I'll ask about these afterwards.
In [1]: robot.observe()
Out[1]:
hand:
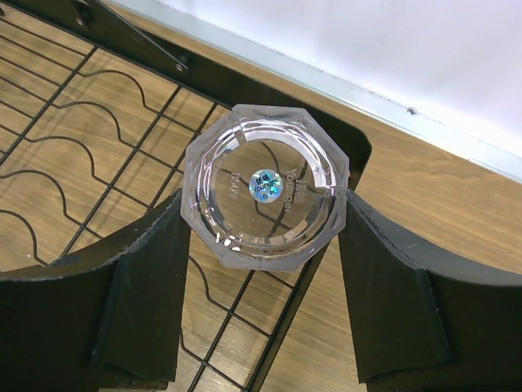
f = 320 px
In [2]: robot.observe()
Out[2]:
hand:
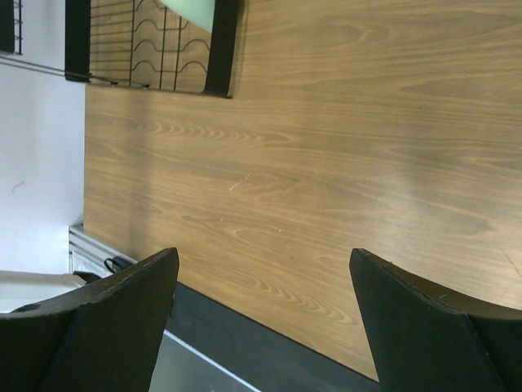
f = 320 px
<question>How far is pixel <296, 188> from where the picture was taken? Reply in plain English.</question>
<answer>The camera is 475 mm from pixel <296, 188>.</answer>
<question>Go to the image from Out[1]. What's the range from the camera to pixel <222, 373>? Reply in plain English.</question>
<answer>It's 204 mm away.</answer>
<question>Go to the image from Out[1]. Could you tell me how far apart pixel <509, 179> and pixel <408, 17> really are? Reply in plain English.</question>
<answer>Roughly 164 mm in a straight line.</answer>
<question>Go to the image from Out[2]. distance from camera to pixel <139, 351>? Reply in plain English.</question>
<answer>That's 104 mm.</answer>
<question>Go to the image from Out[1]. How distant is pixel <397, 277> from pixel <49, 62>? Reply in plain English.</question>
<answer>Somewhere around 360 mm.</answer>
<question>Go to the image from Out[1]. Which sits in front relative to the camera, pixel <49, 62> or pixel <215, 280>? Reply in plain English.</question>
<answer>The closer one is pixel <215, 280>.</answer>
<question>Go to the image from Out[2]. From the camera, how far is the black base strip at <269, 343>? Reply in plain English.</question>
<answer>It's about 531 mm away.</answer>
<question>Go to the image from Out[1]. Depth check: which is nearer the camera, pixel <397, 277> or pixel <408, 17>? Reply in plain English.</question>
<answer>That's pixel <397, 277>.</answer>
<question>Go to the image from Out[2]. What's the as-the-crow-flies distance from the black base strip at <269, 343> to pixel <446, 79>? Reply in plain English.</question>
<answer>roughly 460 mm</answer>
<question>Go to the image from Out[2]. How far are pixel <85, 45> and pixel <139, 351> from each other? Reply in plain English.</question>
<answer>They're about 756 mm apart.</answer>
